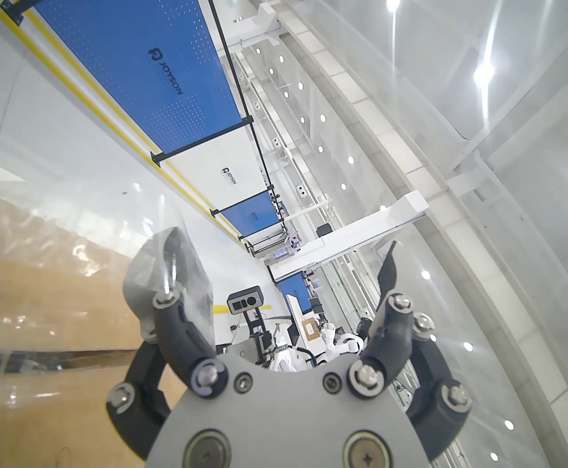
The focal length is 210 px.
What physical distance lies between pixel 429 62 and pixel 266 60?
649.2 centimetres

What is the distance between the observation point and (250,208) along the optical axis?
3.748 meters

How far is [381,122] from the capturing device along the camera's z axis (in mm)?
6742

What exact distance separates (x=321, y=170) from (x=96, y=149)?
24.776 ft

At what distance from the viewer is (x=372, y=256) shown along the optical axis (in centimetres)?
785.7

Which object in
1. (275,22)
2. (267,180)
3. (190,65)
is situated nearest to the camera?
(190,65)

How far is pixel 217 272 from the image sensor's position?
280.0 centimetres

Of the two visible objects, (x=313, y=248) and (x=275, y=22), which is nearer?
(x=313, y=248)

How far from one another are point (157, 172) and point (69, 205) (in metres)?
1.299

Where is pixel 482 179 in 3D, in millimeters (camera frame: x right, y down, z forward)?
(5311, -1498, 5552)

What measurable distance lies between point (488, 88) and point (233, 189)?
620.5 centimetres

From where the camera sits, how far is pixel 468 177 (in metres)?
5.837

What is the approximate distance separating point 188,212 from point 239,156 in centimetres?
97.1

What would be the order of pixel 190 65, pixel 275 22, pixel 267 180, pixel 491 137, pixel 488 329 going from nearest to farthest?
pixel 190 65
pixel 267 180
pixel 491 137
pixel 488 329
pixel 275 22

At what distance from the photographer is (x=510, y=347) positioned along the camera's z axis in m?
5.296

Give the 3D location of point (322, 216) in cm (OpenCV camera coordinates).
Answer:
(122.8, -65.6, 774.1)

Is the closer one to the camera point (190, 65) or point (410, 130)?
point (190, 65)

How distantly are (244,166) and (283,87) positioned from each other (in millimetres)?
7607

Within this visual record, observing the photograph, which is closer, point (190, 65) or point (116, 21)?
point (116, 21)

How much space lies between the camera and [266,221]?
172.34 inches

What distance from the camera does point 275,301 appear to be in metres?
5.499

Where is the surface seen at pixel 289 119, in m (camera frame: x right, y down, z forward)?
(0.027, -4.582, 8.409)

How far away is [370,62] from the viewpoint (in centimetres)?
660.1
